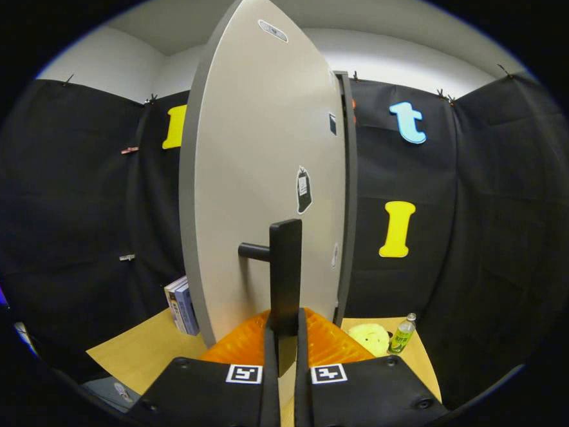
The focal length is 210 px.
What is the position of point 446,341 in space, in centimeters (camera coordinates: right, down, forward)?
(90.5, 80.1, 68.6)

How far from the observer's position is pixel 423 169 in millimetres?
867

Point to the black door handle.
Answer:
(284, 273)

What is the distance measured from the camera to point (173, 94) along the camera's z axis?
992 mm

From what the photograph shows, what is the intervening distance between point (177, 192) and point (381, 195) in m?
1.03

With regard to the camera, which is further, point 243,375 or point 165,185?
point 165,185

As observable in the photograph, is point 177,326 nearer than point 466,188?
Yes

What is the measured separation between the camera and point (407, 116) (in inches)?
33.20

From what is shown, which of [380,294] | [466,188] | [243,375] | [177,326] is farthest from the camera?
[380,294]

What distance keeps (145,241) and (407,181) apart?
1.46 m

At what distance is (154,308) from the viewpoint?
1027 millimetres

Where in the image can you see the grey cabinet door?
[251, 176]

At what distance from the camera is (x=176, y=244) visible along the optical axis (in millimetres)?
1022

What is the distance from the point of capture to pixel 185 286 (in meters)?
0.66

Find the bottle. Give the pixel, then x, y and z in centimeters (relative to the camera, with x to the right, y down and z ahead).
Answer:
[403, 334], at (39.2, 45.3, 50.3)

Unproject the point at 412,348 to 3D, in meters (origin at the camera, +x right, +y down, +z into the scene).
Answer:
(0.479, 0.574, 0.518)

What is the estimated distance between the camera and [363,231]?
952mm

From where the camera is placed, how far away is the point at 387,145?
88.6 centimetres

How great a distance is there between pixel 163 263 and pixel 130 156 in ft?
2.52

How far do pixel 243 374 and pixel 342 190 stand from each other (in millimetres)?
370
